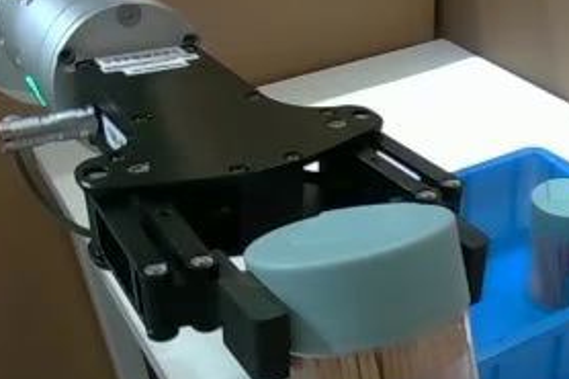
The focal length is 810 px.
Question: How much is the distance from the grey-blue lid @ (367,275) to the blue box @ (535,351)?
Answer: 31.6 cm

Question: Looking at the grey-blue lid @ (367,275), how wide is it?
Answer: 4.1 cm

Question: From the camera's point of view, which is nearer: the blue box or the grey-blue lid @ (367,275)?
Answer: the grey-blue lid

